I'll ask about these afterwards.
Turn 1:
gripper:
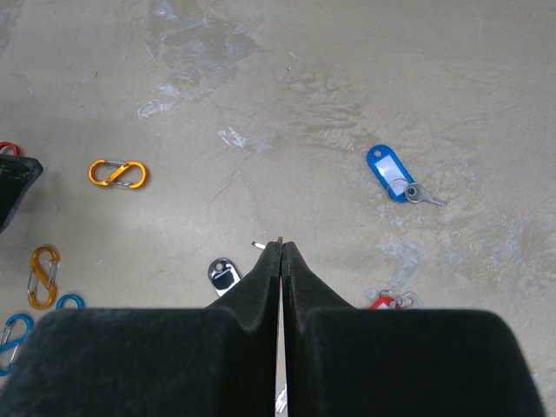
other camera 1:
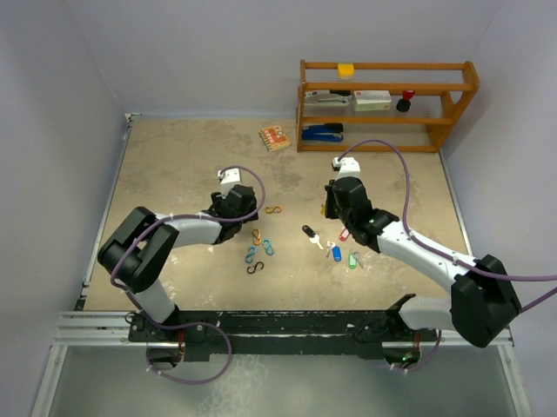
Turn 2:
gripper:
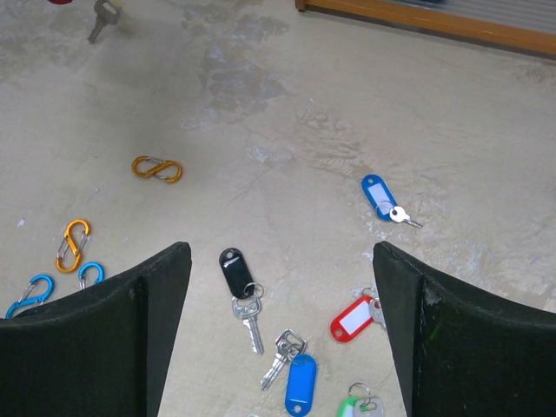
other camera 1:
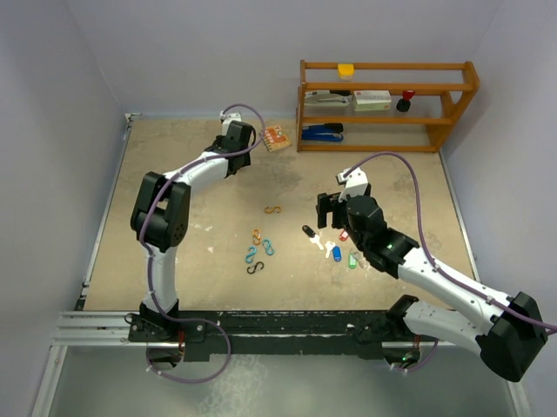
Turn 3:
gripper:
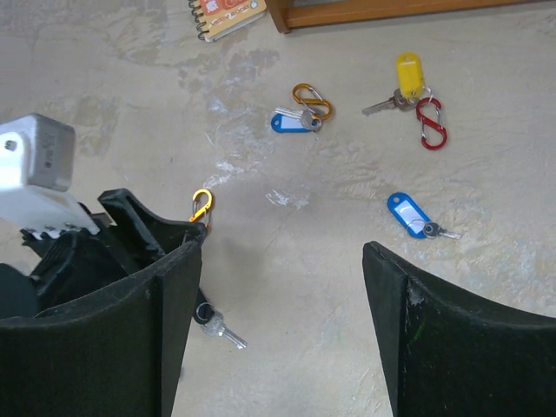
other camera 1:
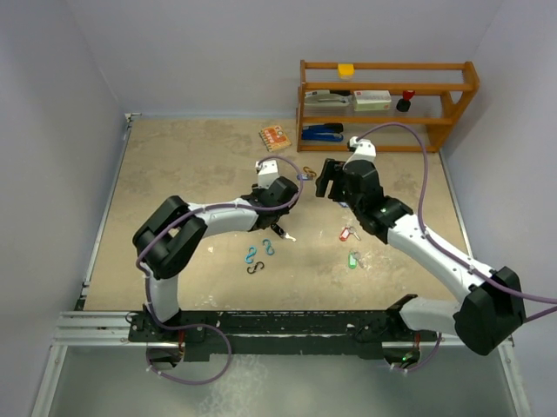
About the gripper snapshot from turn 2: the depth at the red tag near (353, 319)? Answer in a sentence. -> The camera depth at the red tag near (353, 319) is 29.2 cm.
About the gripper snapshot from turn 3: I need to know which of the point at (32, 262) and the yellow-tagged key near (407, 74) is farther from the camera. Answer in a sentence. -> Checking the point at (32, 262) against the yellow-tagged key near (407, 74), the farther from the camera turns out to be the point at (32, 262).
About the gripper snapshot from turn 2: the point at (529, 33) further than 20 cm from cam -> yes
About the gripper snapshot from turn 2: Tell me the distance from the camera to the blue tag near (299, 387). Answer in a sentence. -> From the lens, the blue tag near (299, 387) is about 27.8 cm away.
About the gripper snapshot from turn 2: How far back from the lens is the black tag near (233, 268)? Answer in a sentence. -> The estimated depth of the black tag near (233, 268) from the camera is 30.9 cm.
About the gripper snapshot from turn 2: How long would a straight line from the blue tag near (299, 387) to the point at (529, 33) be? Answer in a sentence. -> The distance of the blue tag near (299, 387) from the point at (529, 33) is about 41.5 cm.
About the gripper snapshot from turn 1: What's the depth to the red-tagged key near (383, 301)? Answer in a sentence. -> Looking through the camera, the red-tagged key near (383, 301) is about 25.2 cm away.
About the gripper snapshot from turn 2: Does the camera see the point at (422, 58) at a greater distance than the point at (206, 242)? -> yes
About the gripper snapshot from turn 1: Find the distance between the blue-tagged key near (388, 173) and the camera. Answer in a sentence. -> Measured from the camera, the blue-tagged key near (388, 173) is 25.9 cm away.
